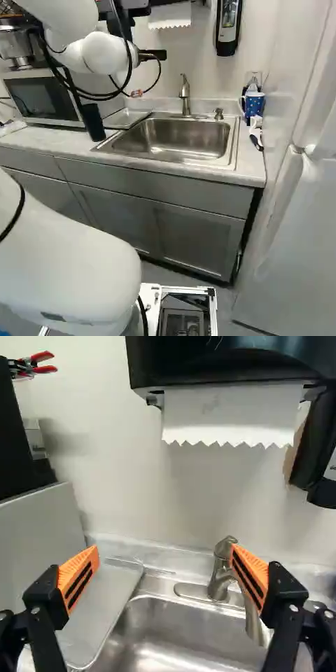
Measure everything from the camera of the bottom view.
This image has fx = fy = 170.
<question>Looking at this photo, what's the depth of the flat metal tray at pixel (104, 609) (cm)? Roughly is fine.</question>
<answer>Somewhere near 45 centimetres.</answer>
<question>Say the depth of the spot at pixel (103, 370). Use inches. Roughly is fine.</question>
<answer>The camera is 18 inches from the spot at pixel (103, 370).</answer>
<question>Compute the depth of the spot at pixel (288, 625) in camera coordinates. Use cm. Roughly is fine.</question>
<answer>About 9 centimetres from the camera.</answer>
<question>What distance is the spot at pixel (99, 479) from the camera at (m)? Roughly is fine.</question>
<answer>Around 0.57 metres.</answer>
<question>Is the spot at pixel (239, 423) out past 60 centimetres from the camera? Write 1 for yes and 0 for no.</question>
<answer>0</answer>
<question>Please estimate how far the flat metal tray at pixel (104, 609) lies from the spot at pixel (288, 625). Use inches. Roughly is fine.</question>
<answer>Looks like 19 inches.</answer>
